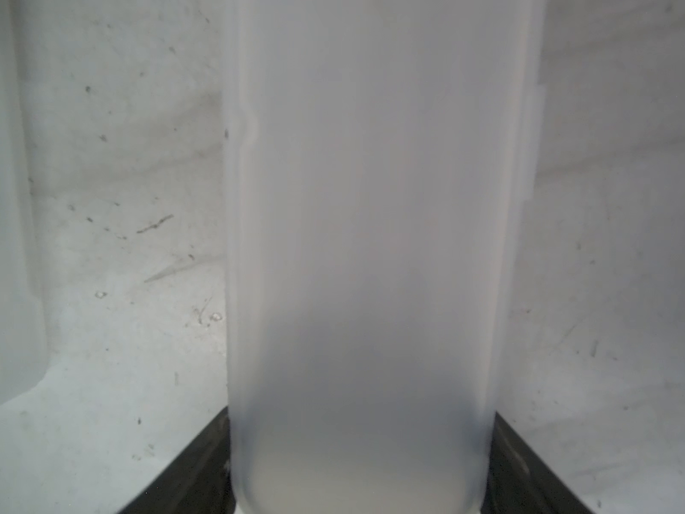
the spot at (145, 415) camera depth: 0.106 m
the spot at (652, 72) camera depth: 0.076 m
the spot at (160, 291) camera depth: 0.099 m
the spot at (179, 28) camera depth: 0.087 m
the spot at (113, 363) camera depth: 0.104 m
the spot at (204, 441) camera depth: 0.078 m
